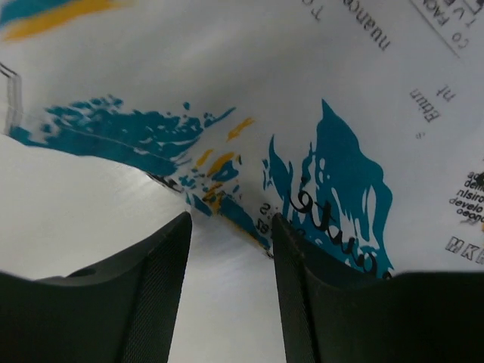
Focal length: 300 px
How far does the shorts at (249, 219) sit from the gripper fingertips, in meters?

0.010

